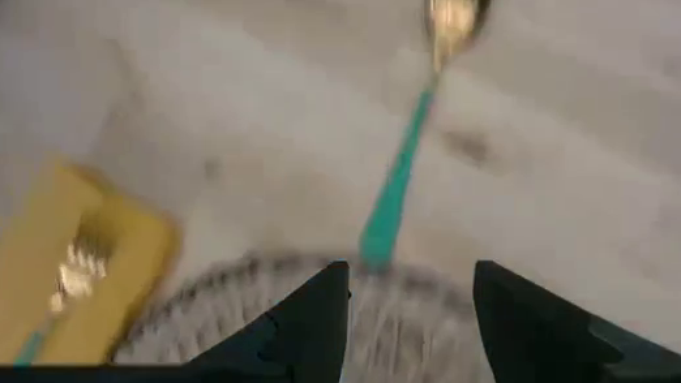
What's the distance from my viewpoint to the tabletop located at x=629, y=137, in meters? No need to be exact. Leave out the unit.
0.23
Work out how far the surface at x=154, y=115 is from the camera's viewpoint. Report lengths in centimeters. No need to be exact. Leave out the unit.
32
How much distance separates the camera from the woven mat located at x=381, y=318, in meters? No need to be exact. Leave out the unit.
0.25
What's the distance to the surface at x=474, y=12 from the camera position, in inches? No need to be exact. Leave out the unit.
11
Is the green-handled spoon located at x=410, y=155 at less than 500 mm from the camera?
yes
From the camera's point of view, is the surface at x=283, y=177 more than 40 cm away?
no
